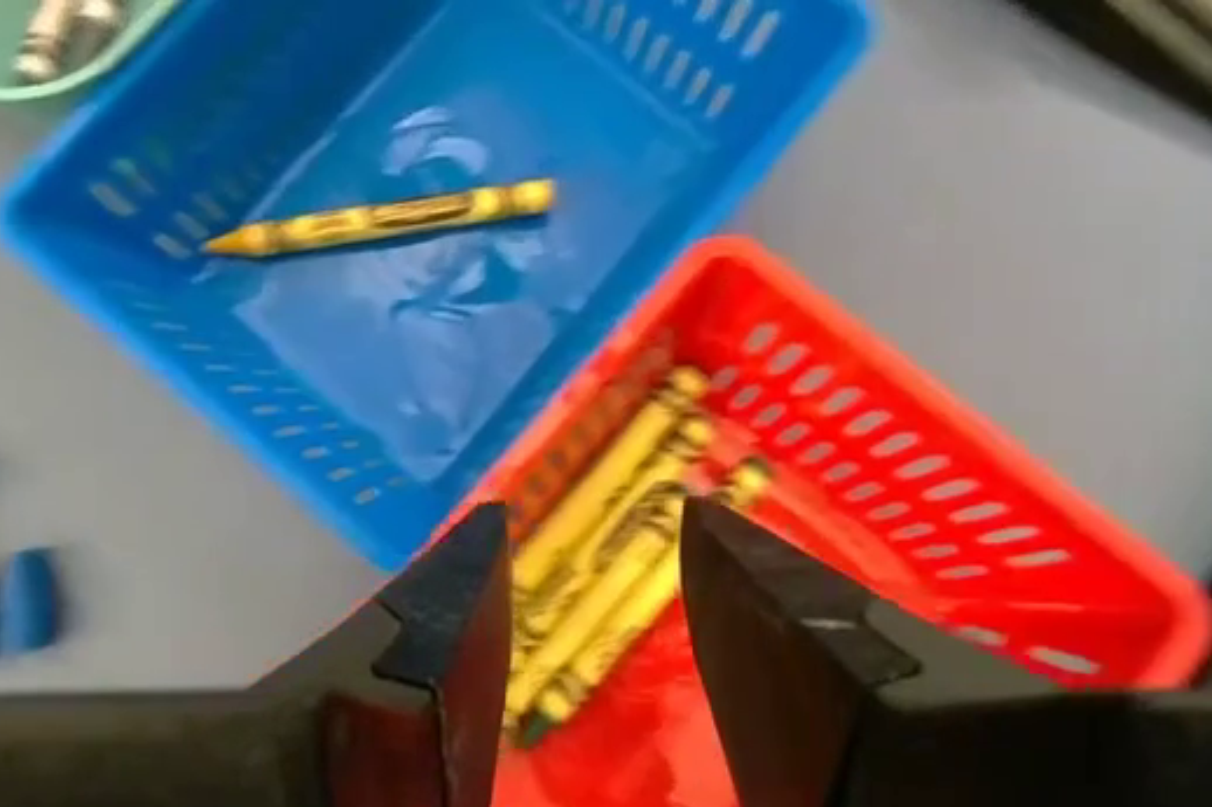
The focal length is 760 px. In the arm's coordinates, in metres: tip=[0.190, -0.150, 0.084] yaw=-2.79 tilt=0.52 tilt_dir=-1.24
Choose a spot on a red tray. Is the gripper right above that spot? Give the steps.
Red tray: pixel (993, 490)
Where the gripper would land: (561, 543)
Offset right in the picture: about 0.082 m
Offset up in the picture: about 0.011 m
Picture right, in the arm's axes = (cos(yaw), sin(yaw)) = (cos(-2.79), sin(-2.79)) = (-0.939, -0.344)
Picture up, in the arm's axes = (-sin(yaw), cos(yaw)) = (0.344, -0.939)
Move = offset right * picture right + offset up * picture up = 0.082 * (-0.939, -0.344) + 0.011 * (0.344, -0.939) = (-0.073, -0.039) m
Goal = tip + move = (0.190, -0.150) + (-0.073, -0.039) = (0.117, -0.189) m
Distance to move = sqrt((-0.073)^2 + (-0.039)^2) = 0.083 m
Lined up (within 0.02 m)? 0.083 >= 0.02, so no
